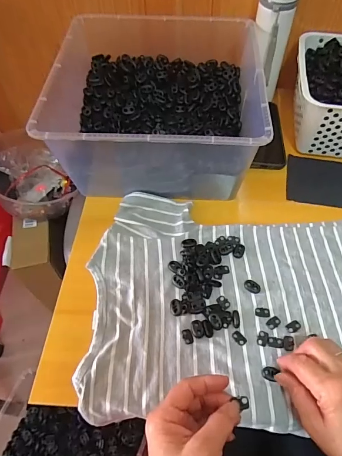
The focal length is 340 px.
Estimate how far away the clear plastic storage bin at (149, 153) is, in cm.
55.3
